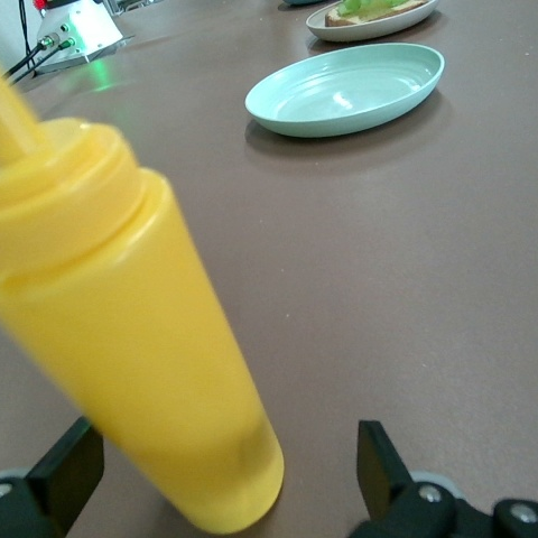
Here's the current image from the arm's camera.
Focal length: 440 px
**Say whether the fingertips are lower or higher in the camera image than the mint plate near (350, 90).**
Lower

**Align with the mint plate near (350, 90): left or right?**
Right

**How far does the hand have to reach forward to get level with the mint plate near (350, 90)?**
32.7 centimeters

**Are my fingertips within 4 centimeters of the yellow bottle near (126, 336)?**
No

